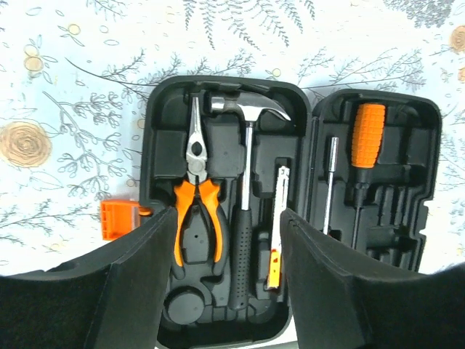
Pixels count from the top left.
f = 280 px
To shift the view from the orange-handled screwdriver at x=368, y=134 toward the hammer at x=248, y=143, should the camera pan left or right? Left
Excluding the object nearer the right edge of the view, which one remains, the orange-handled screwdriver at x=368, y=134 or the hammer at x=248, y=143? The hammer
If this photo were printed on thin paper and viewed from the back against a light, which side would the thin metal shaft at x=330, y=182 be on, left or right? Left
